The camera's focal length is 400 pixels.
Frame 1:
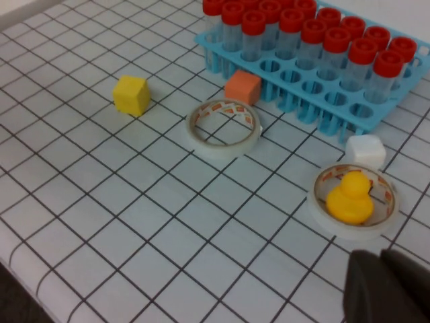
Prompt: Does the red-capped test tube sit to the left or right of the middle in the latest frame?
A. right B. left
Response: A

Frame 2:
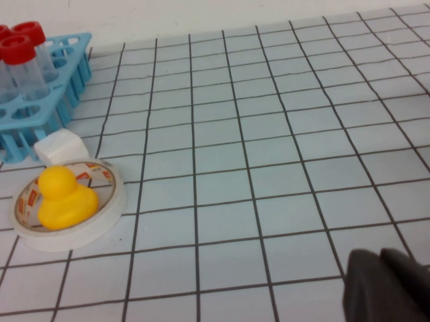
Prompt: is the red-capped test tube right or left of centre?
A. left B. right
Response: A

